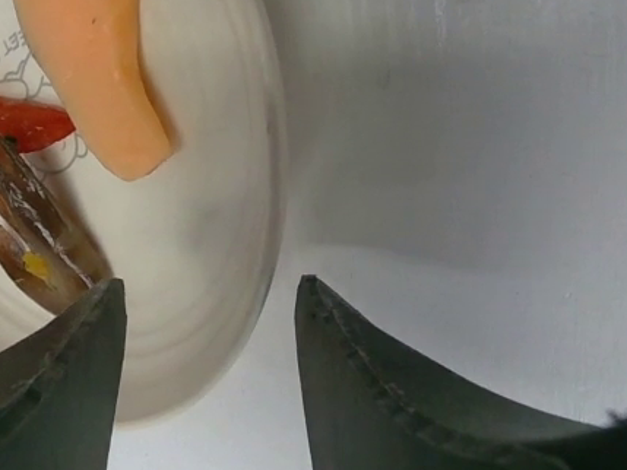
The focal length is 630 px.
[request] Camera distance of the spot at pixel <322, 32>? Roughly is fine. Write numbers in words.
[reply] One hundred forty-three millimetres
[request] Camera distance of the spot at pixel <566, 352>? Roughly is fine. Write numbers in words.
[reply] One hundred forty-seven millimetres
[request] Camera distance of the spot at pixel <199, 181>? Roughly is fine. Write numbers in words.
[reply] One hundred seventy-two millimetres
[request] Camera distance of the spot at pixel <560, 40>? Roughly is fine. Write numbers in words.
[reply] One hundred twenty-five millimetres
